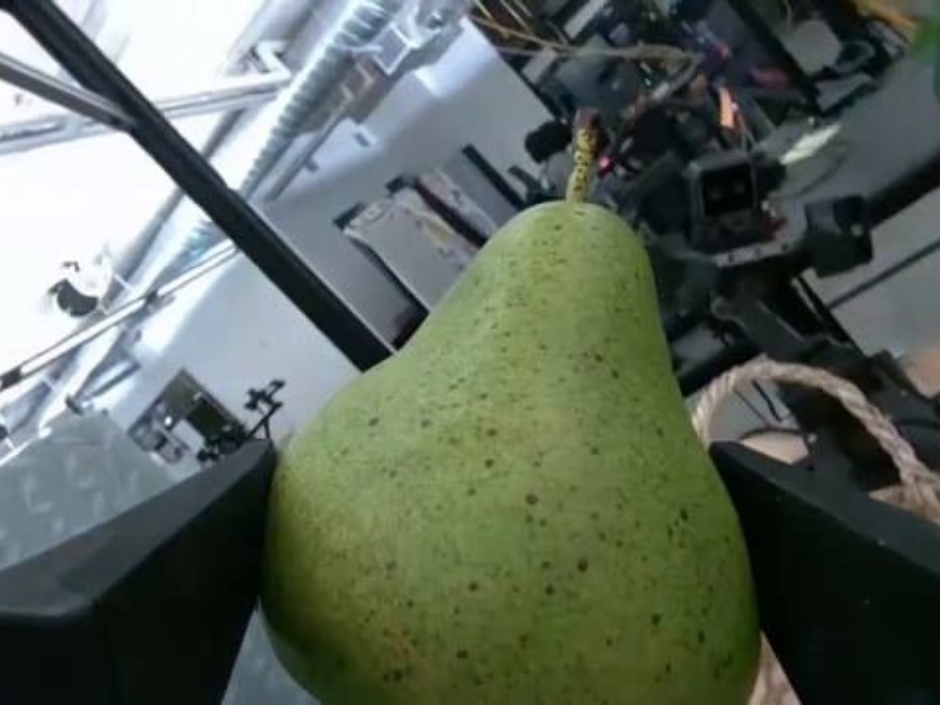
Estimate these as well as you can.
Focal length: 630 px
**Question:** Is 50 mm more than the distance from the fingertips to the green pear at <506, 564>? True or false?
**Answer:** True

